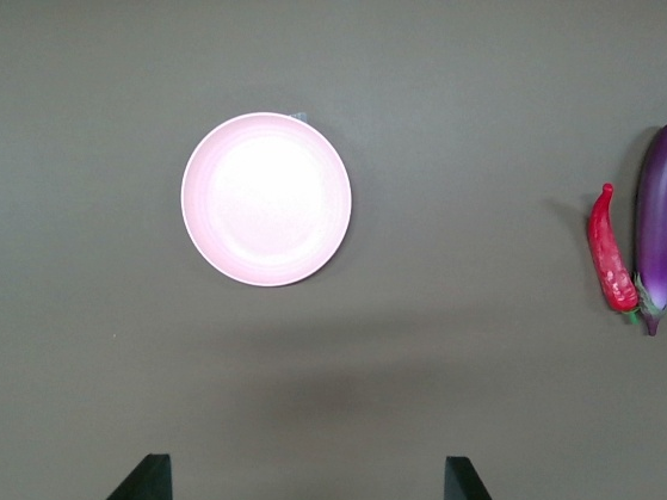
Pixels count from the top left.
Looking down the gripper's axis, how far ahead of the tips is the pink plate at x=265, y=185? 399 mm.
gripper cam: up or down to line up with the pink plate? Up.
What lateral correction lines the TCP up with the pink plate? Left by 78 mm.
